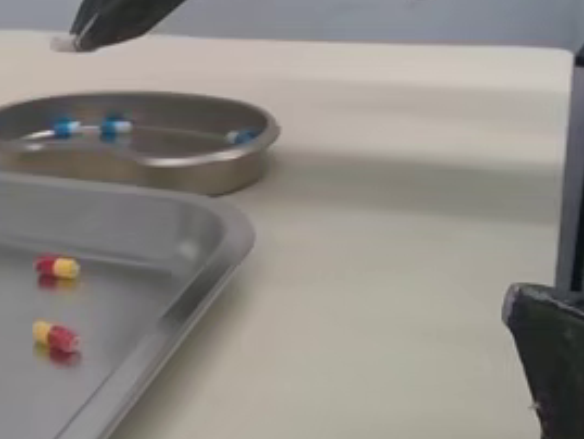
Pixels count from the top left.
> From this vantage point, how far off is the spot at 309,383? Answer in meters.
0.285
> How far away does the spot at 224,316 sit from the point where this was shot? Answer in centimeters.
32.2
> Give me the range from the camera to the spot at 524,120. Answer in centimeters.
53.9
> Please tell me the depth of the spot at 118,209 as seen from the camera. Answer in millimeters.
372
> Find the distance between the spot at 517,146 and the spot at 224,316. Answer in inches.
9.2
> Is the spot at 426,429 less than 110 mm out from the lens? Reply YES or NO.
NO.
